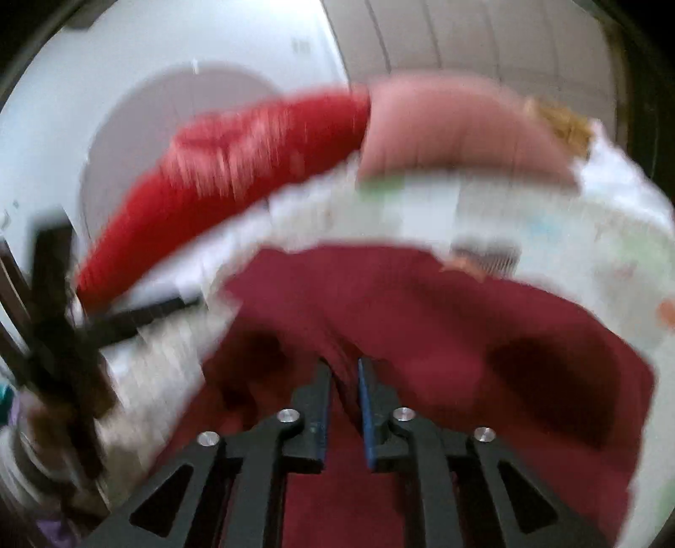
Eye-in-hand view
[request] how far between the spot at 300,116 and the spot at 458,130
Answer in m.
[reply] 0.373 meters
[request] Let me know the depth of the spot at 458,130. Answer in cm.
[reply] 30.7 centimeters
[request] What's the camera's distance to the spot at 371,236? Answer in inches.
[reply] 13.1 inches
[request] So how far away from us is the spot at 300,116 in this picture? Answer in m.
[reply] 0.497 meters
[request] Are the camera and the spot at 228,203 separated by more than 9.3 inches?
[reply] Yes
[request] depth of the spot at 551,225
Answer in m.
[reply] 0.247 meters
